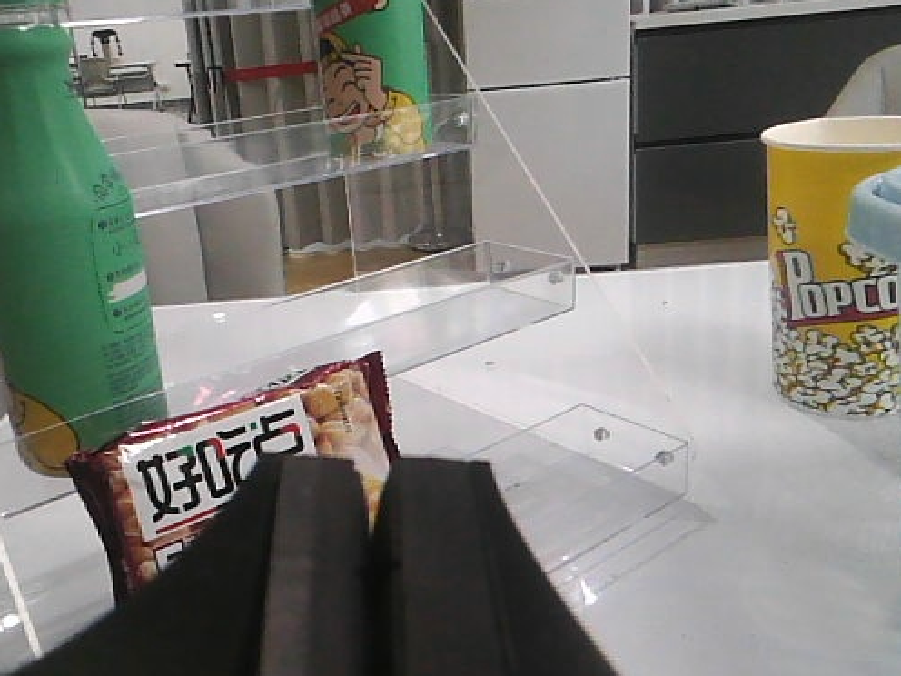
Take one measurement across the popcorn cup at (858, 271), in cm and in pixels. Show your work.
Physical size ≈ 19.7 cm
Edges: (858, 117), (858, 415)
Size in pixels = 415 − 117 = 298 px
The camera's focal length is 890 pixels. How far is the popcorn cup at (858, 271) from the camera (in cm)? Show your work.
Distance from the camera = focal length × physical size ÷ size in pixels = 890 × 19.7 ÷ 298 = 58.8 cm
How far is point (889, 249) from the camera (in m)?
0.332
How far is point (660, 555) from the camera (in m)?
0.453
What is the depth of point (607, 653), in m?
0.392
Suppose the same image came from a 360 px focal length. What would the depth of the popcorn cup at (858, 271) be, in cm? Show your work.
Distance from the camera = focal length × physical size ÷ size in pixels = 360 × 19.7 ÷ 298 = 23.8 cm
